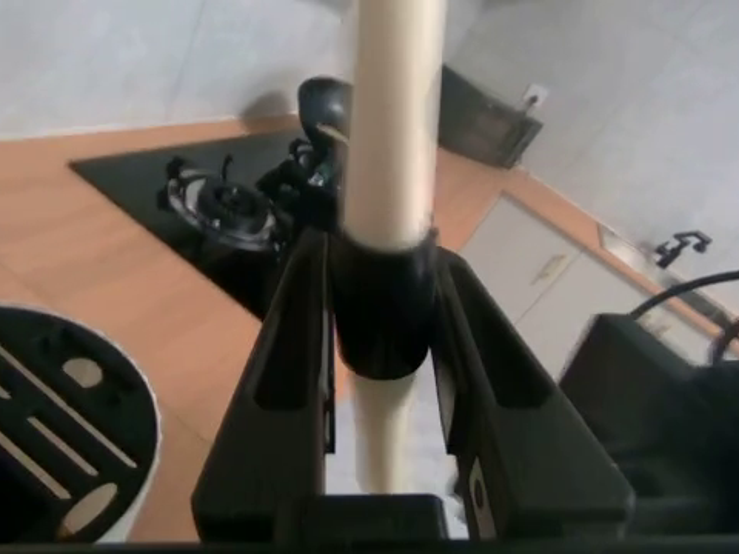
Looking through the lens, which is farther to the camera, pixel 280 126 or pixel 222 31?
pixel 280 126

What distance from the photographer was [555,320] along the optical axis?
1.733 m

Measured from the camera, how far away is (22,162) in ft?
2.068

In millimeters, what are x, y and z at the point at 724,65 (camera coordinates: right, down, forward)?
(1134, -679, 1667)

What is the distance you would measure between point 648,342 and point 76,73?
2.630 feet

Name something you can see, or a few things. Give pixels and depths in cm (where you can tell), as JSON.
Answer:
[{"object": "handle", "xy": [397, 106]}, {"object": "black gas hob", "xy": [213, 200], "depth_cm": 75.9}]

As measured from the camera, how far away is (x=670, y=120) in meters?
1.772

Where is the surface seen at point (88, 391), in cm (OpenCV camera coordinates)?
(-13.7, 5.6, 23.4)

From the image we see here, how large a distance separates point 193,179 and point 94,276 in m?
0.294

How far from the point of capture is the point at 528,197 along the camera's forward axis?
176.8cm

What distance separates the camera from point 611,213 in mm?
1928

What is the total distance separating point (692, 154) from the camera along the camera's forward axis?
1768 mm

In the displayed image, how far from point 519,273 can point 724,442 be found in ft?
5.353

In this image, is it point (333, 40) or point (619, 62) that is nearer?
point (333, 40)

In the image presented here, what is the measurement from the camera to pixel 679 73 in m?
1.724

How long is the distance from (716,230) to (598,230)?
37.9 centimetres

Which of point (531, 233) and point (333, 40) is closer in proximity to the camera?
point (333, 40)

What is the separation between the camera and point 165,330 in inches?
21.32
